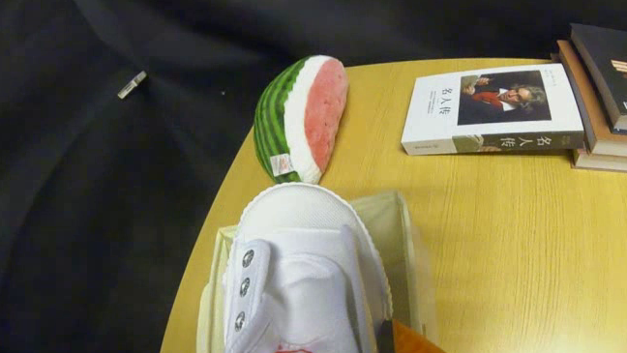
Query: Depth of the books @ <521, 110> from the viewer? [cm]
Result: 37.3 centimeters.
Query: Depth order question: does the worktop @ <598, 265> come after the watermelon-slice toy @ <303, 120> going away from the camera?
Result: No
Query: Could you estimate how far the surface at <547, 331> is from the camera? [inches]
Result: Close to 9.8 inches.
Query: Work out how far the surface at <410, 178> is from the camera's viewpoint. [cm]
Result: I'd say 46.6 centimeters.
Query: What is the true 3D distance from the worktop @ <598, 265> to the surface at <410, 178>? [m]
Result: Somewhere around 0.310 meters.
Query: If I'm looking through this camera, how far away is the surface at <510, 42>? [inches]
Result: 22.6 inches.
